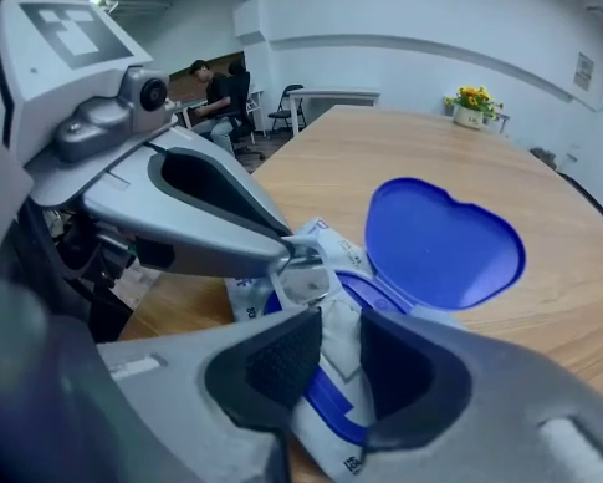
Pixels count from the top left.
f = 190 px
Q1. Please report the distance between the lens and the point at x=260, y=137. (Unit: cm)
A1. 268.4 centimetres

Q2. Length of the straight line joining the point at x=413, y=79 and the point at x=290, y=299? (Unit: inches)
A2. 113.7 inches

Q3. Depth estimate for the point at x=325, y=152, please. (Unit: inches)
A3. 12.7 inches

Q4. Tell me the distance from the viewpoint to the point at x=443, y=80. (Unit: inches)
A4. 55.2 inches

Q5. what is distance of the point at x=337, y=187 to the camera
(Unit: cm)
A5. 23.5 centimetres

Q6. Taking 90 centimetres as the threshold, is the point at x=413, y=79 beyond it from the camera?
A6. Yes

